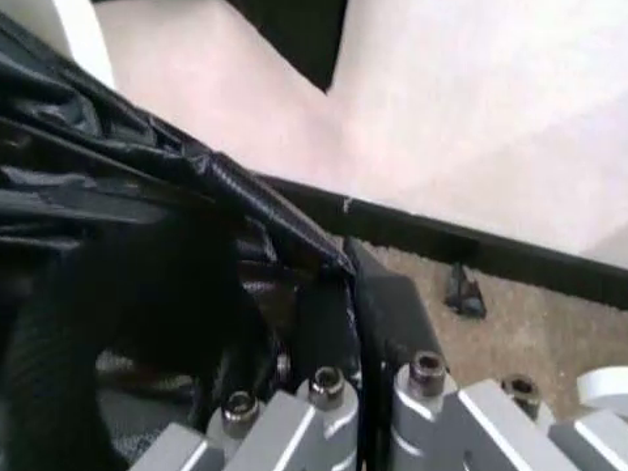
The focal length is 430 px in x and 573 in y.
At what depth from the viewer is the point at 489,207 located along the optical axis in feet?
1.646

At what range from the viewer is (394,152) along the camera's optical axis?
47.2 centimetres

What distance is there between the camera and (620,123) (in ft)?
1.353

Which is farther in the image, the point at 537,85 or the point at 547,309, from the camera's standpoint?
the point at 547,309

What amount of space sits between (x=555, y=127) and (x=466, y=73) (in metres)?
0.103

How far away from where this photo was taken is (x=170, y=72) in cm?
44.6

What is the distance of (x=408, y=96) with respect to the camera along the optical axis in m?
0.426

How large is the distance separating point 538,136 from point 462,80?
9.6 centimetres

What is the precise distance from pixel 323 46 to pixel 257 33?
0.109 meters

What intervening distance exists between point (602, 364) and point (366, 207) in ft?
1.071

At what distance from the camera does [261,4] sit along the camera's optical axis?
342mm

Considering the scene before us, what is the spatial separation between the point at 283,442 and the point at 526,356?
0.520 metres

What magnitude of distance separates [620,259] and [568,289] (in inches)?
2.46

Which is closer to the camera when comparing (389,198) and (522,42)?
(522,42)

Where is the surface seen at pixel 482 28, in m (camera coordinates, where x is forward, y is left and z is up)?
(0.376, -0.144, 0.134)

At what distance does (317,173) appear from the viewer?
0.507 m

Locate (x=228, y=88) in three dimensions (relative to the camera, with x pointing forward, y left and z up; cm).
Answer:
(44.9, 9.2, 11.6)

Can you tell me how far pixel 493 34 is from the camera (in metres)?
0.379

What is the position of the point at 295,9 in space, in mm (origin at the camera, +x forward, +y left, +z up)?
(325, 15, 127)

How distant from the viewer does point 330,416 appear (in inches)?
3.30
